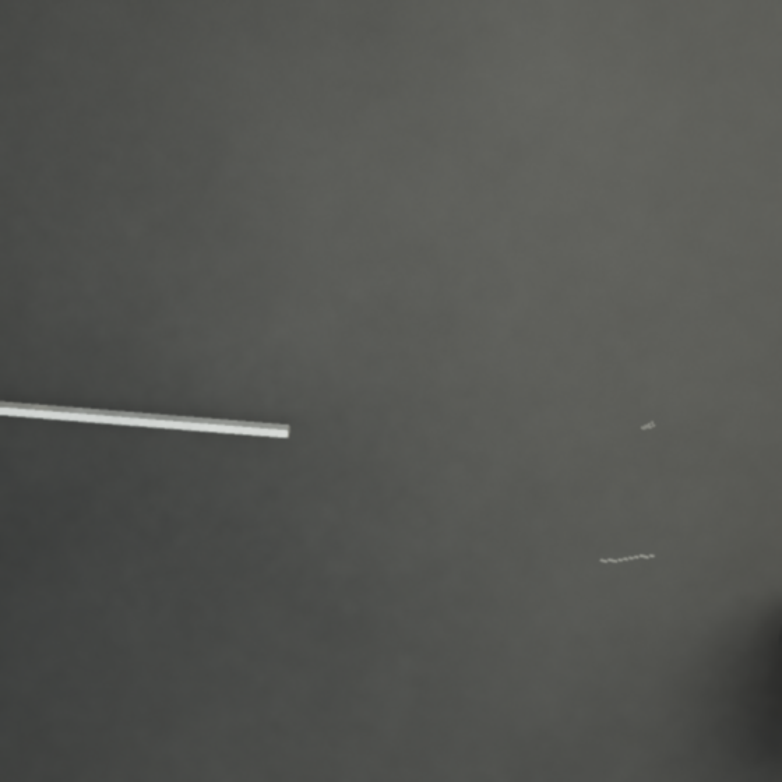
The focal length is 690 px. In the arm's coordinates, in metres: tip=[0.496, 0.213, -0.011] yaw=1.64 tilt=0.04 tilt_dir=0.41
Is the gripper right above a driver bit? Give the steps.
Driver bit: pixel (144, 419)
Where the gripper would land: (380, 396)
Gap right in the picture ~ -0.059 m
Gap up in the picture ~ -0.005 m
Picture right, in the arm's axes = (cos(yaw), sin(yaw)) = (cos(1.64), sin(1.64)) = (-0.069, 0.998)
Picture up, in the arm's axes = (-sin(yaw), cos(yaw)) = (-0.998, -0.069)
Move = gap right * picture right + gap up * picture up = -0.059 * (-0.069, 0.998) + (-0.005) * (-0.998, -0.069) = (0.009, -0.059) m
Target = tip + move = (0.496, 0.213) + (0.009, -0.059) = (0.505, 0.154) m
Length of the move = sqrt(0.009**2 + (-0.059)**2) = 0.060 m
Lined up (within 0.02 m)? 0.060 >= 0.02, so no
